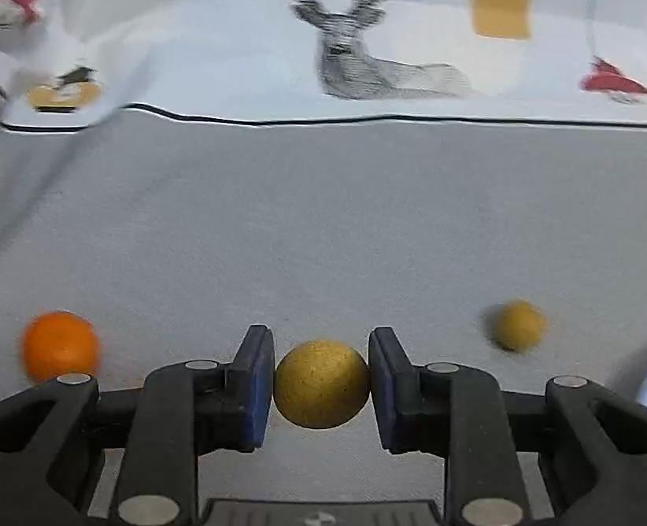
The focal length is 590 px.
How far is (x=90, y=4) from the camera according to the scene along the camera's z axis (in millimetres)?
456

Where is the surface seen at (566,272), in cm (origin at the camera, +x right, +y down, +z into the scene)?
(15.6, 0.9, 35.5)

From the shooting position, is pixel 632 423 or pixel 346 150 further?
pixel 346 150

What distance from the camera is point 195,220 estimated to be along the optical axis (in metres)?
0.35

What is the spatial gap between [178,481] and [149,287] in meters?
0.26

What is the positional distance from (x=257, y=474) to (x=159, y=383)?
0.589 feet

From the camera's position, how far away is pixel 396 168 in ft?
1.30

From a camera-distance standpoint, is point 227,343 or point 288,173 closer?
point 227,343

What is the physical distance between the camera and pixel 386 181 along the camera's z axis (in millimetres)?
389

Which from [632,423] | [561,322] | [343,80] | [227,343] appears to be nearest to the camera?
[632,423]

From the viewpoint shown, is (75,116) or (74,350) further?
(75,116)

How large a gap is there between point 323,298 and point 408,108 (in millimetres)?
190

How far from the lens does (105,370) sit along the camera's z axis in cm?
28.3

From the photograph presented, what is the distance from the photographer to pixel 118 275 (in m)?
0.32

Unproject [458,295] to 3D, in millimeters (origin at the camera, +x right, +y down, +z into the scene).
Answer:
(79, 20, 338)

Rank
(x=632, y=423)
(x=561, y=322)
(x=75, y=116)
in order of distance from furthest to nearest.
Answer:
(x=75, y=116), (x=561, y=322), (x=632, y=423)

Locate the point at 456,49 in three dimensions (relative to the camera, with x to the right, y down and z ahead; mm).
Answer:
(121, -190, 493)

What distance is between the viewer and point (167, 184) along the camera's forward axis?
0.36 meters

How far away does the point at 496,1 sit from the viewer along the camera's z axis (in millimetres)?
503

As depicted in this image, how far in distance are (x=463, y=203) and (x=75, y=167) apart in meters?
0.26

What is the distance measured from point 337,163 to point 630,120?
0.905 feet

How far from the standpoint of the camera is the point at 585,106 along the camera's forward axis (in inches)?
18.30

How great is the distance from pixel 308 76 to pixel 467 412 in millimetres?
407
